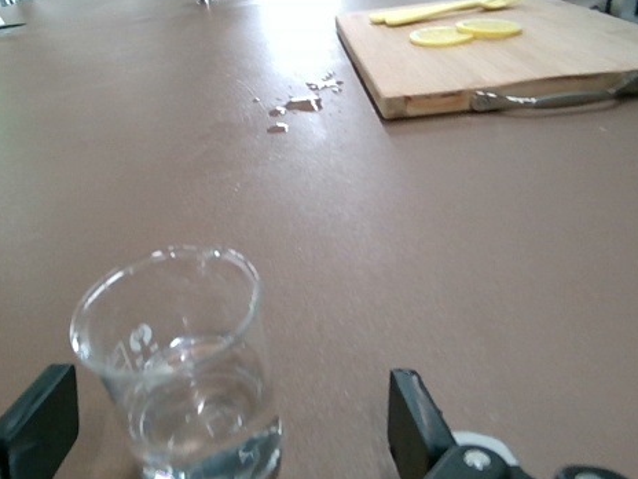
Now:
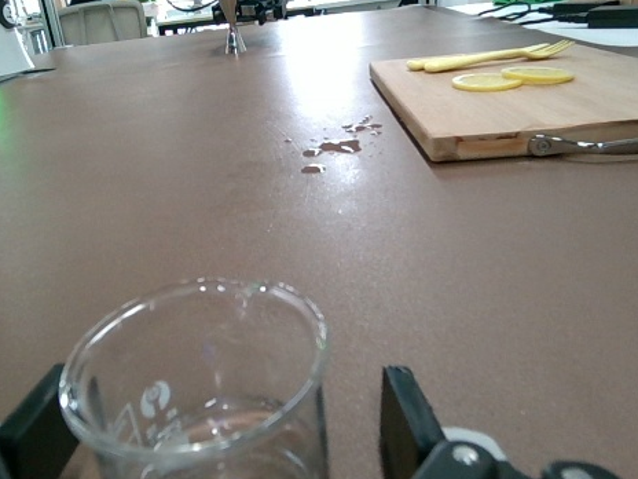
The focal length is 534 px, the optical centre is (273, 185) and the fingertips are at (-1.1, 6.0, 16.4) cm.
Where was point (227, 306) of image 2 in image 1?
[190, 267]
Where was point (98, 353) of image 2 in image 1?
[94, 309]
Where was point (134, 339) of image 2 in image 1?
[119, 297]
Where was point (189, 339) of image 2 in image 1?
[162, 293]
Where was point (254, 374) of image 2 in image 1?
[213, 315]
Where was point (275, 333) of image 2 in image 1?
[227, 285]
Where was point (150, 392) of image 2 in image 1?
[136, 333]
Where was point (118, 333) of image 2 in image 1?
[107, 294]
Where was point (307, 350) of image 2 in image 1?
[247, 295]
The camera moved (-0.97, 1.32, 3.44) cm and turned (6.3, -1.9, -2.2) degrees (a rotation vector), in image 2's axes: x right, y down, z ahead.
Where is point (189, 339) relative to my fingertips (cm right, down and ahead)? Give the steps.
In image 1: (162, 293)
Lens distortion: small, but there's too little parallax to triangulate reliably
Estimated depth ≈ 17.3 cm
Right of the camera = (x - centre x) · depth / focal length = (189 - 273) · 17.3 / 534 = -2.7 cm
Down from the camera = (y - centre y) · depth / focal length = (339 - 185) · 17.3 / 534 = 5.0 cm
From the fingertips = (right, down, depth) - fingertips = (-2.7, 5.0, 17.3) - (-1.1, 6.0, 16.4) = (-1.6, -1.0, 0.9) cm
Is that point where the fingertips would close? maybe
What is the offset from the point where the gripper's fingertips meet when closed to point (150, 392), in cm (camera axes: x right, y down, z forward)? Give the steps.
In image 1: (136, 333)
Lens distortion: small
With the camera's turn undone = (136, 333) rotated by (-6.3, 1.9, 2.2) degrees = (143, 392)
Shift in x = 143 - 150 = -7 px, too small to triangulate
Estimated depth ≈ 15.9 cm
Right of the camera = (x - centre x) · depth / focal length = (150 - 273) · 15.9 / 534 = -3.7 cm
Down from the camera = (y - centre y) · depth / focal length = (392 - 185) · 15.9 / 534 = 6.2 cm
From the fingertips = (right, down, depth) - fingertips = (-3.7, 6.2, 15.9) - (-1.1, 6.0, 16.4) = (-2.6, 0.2, -0.5) cm
Is that point where the fingertips would close? maybe
